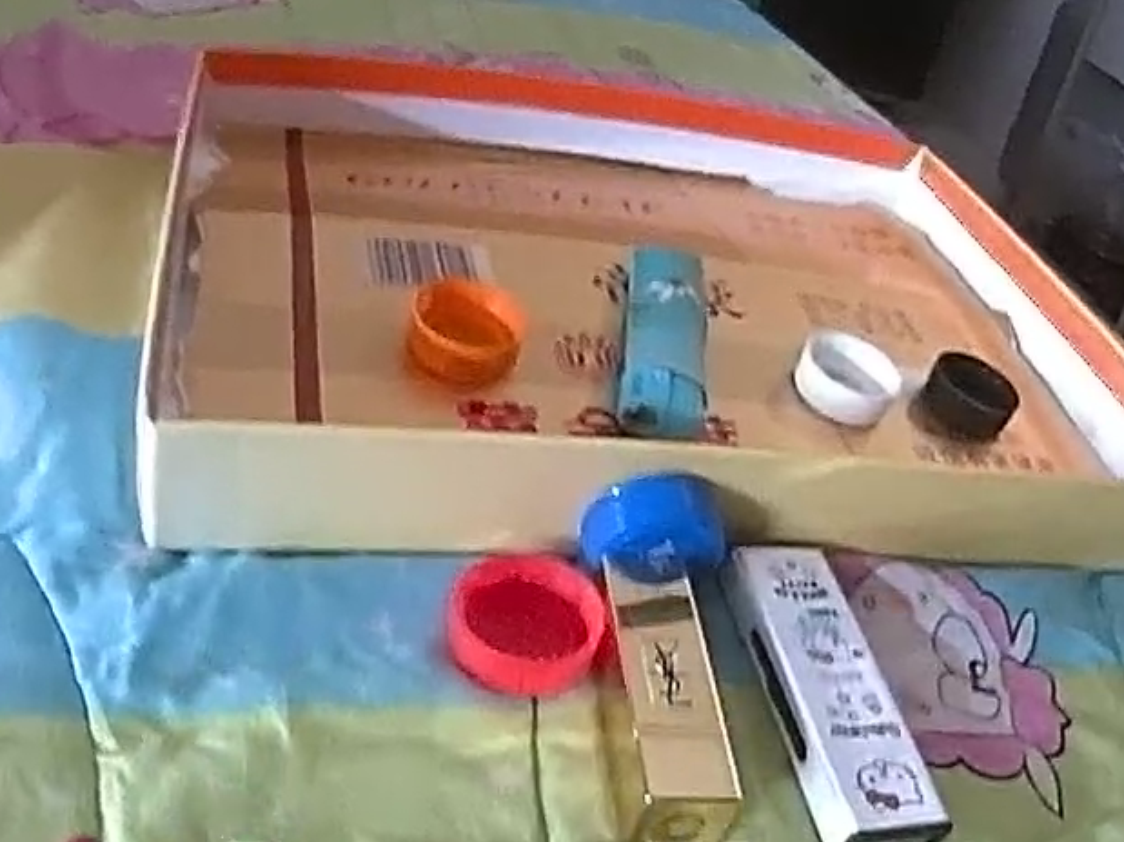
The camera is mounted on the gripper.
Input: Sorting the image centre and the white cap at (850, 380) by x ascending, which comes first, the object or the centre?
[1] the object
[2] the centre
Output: [2] the centre
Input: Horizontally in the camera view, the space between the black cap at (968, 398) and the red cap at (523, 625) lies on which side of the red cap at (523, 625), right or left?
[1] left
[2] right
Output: [2] right
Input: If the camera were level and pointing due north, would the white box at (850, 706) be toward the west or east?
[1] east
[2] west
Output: [1] east
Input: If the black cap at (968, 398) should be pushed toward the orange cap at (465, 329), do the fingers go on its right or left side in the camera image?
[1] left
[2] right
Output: [2] right
